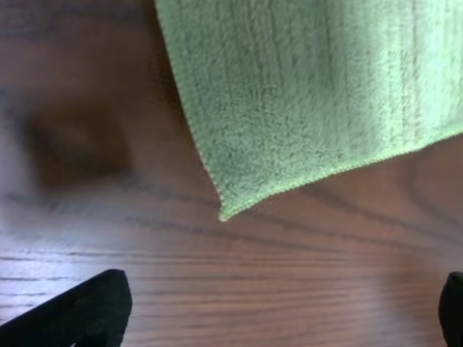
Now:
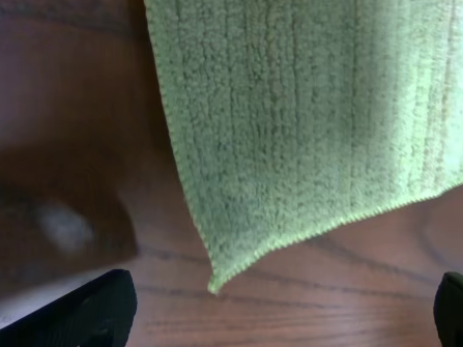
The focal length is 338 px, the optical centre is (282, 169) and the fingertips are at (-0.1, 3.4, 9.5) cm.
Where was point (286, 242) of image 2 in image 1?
[284, 188]
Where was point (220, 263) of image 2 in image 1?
[227, 198]
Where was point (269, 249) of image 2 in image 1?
[269, 193]
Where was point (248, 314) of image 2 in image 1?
[258, 253]
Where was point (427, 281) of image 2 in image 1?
[422, 231]
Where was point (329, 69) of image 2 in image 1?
[306, 40]
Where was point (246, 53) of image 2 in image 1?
[234, 31]
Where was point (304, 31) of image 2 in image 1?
[279, 10]
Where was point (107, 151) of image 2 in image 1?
[134, 112]
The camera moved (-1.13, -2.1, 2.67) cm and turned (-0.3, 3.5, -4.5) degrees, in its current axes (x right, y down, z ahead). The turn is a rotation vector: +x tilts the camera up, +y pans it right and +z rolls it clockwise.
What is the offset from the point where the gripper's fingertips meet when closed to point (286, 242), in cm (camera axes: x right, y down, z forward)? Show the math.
Match in image 1: (284, 188)
Lens distortion: small
Without the rotation = (284, 188) rotated by (0.3, -3.5, 4.5) degrees = (262, 186)
Parallax in y = 186 − 242 = -56 px
Pixels from centre = 186 − 169 = 17 px
Depth = (focal length × move down − pixels from centre × move ahead) / parallax = (338 × (-2.1) − 17 × 2.67) / (-56) = (-709.8 − 45.39) / (-56) = -755.19 / (-56) = 13.5 cm
Right of the camera = (x − centre x) × depth / focal length = (286 − 282) × 13.5 / 338 = 0.2 cm
Down from the camera = (y − centre y) × depth / focal length = (242 − 169) × 13.5 / 338 = 2.9 cm
Offset = (right, down, depth) − fingertips = (0.2, 2.9, 13.5) − (-0.1, 3.4, 9.5) = (0.3, -0.5, 4.0) cm
Between the fingers? no
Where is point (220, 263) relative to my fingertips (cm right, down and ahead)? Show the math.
Match in image 1: (227, 198)
Lens distortion: small
Without the rotation = (227, 198) rotated by (0.3, -3.5, 4.5) degrees = (204, 191)
Parallax in y = 191 − 263 = -72 px
Pixels from centre = 191 − 169 = 22 px
Depth = (focal length × move down − pixels from centre × move ahead) / parallax = (338 × (-2.1) − 22 × 2.67) / (-72) = (-709.8 − 58.74) / (-72) = -768.54 / (-72) = 10.7 cm
Right of the camera = (x − centre x) × depth / focal length = (220 − 282) × 10.7 / 338 = -2.0 cm
Down from the camera = (y − centre y) × depth / focal length = (263 − 169) × 10.7 / 338 = 3.0 cm
Offset = (right, down, depth) − fingertips = (-2.0, 3.0, 10.7) − (-0.1, 3.4, 9.5) = (-1.9, -0.4, 1.2) cm
Between the fingers? maybe
